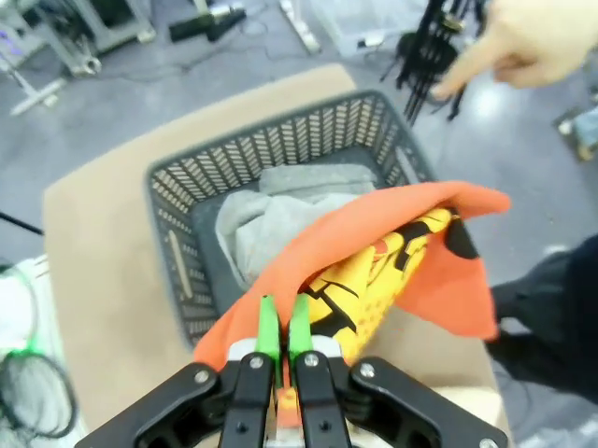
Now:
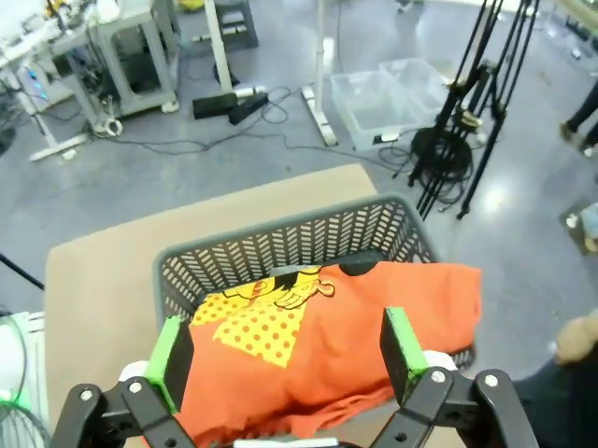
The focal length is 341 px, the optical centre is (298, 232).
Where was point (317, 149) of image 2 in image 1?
[300, 58]
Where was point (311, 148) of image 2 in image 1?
[294, 58]
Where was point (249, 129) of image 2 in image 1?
[228, 45]
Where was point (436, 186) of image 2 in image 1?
[423, 88]
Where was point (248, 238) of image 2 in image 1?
[230, 142]
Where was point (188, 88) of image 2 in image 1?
[162, 14]
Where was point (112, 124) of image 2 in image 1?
[90, 63]
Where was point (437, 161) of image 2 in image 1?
[423, 64]
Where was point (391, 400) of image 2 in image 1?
hidden
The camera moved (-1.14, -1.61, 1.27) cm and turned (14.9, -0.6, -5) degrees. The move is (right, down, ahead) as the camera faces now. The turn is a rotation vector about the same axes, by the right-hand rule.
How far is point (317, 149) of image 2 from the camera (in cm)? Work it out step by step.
Same point in image 1: (300, 58)
Lens distortion: too large to triangulate
Depth by eye ≈ 177.2 cm
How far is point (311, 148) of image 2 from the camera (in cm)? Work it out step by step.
Same point in image 1: (294, 58)
Lens distortion: too large to triangulate
Depth by eye ≈ 177.3 cm
